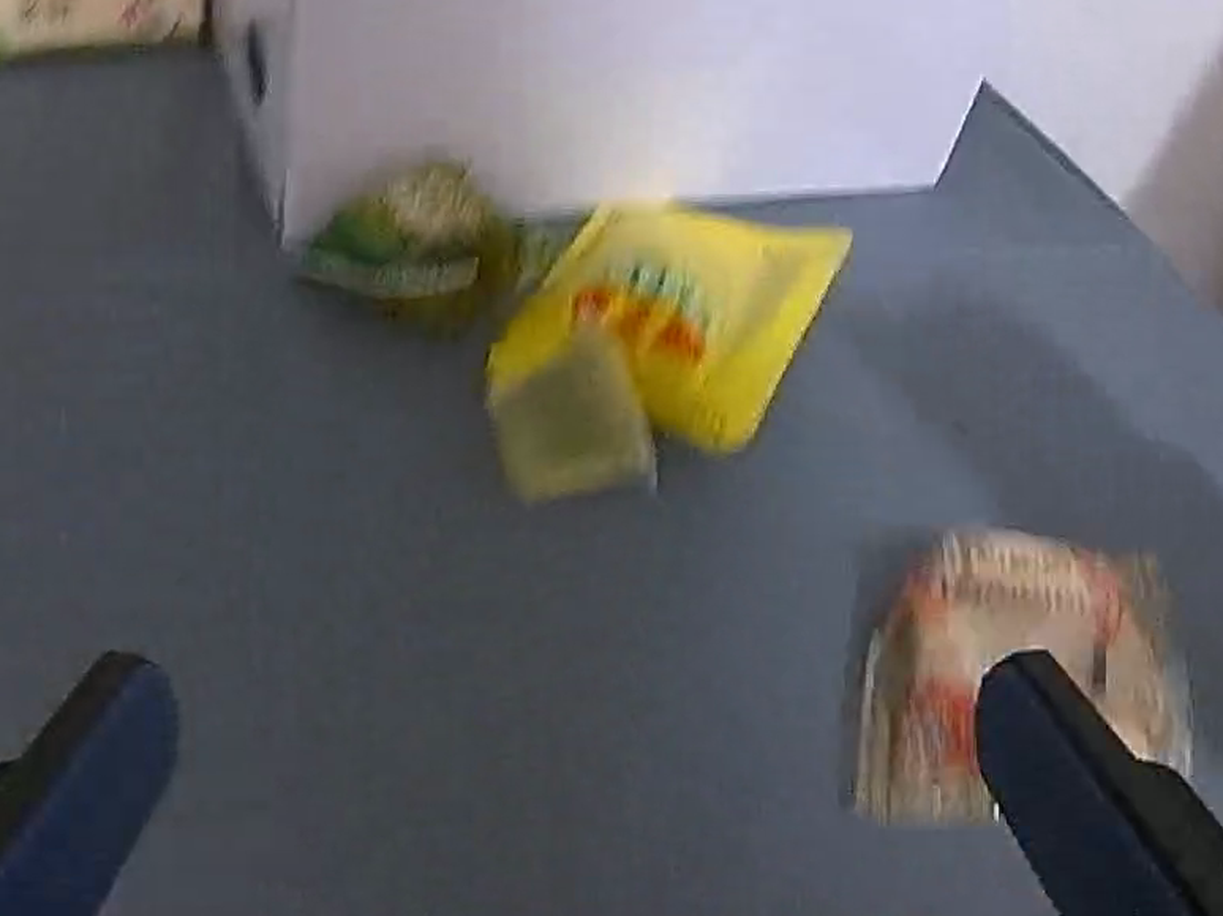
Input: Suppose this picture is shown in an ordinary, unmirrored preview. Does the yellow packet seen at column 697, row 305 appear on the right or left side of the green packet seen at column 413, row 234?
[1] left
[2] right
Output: 2
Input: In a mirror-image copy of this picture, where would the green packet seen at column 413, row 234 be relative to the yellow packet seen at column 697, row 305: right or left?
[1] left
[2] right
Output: 2
